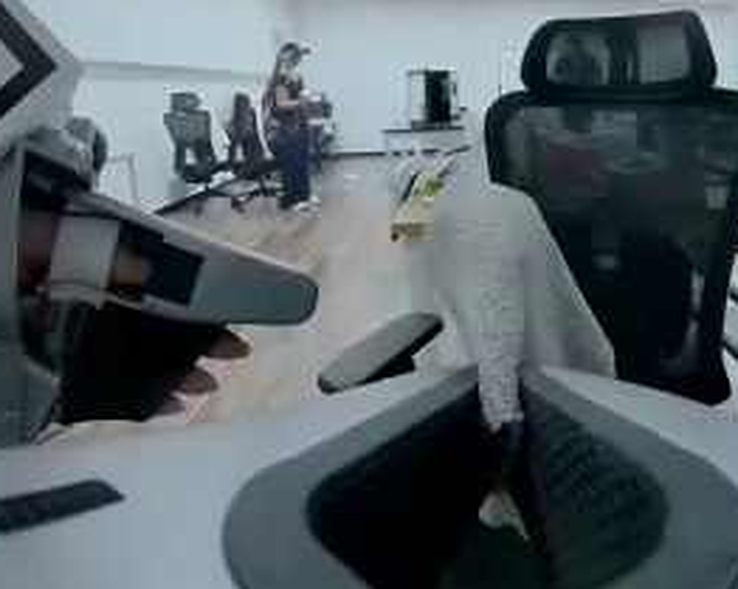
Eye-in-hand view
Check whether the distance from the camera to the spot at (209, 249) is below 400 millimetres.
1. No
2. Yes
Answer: 2.
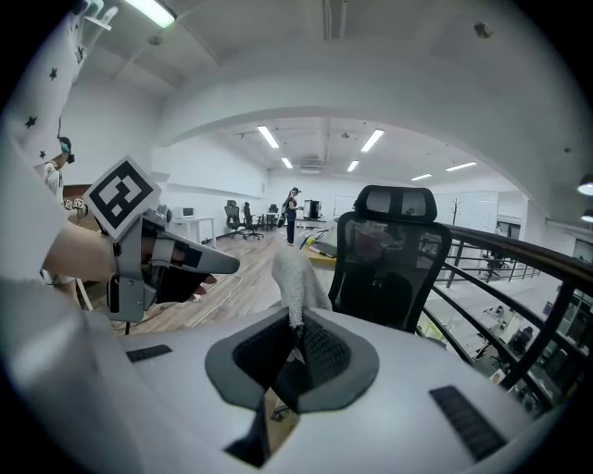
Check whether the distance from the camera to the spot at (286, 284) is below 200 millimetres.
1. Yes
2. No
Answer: 1.
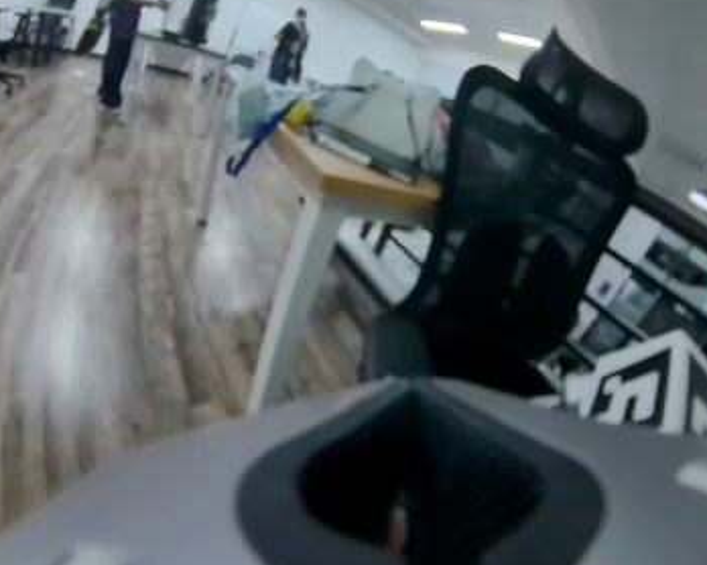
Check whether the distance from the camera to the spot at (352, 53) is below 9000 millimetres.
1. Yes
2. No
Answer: 1.
